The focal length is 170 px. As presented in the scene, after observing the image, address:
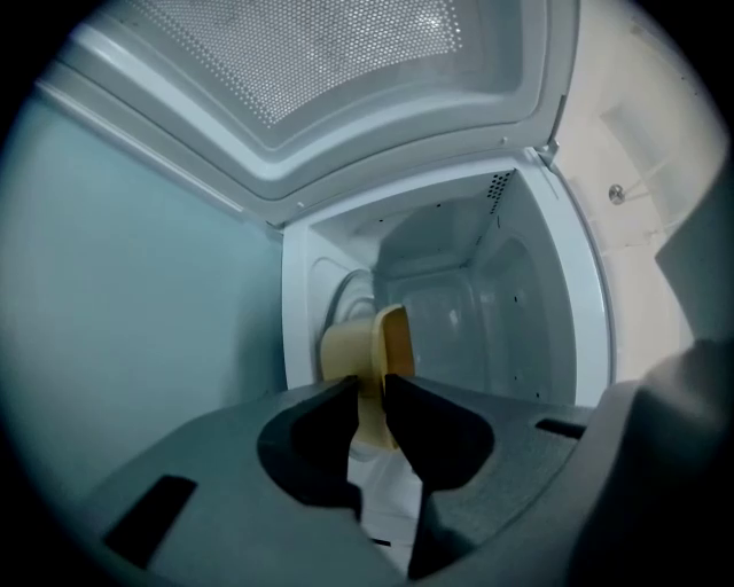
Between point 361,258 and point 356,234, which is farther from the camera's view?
point 361,258

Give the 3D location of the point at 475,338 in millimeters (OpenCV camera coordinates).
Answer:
(199, 87, 289)

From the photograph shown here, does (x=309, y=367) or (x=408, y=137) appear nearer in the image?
(x=408, y=137)

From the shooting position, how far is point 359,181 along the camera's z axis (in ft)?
0.363

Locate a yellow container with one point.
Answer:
(364, 343)

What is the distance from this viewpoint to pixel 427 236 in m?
0.234

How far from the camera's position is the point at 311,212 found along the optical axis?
137mm

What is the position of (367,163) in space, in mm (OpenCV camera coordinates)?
(-1, -83, 96)

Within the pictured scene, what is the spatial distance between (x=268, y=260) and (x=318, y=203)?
7.6 centimetres

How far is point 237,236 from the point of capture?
12.6 cm

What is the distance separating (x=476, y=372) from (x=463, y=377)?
0.026 m

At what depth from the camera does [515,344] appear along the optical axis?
18.4 centimetres

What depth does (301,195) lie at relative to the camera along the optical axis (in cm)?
11.7

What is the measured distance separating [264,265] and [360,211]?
0.103 m

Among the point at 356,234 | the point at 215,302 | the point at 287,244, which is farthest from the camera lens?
the point at 356,234

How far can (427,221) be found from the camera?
0.637ft

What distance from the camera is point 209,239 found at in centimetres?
10.2

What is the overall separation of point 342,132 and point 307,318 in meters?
0.129
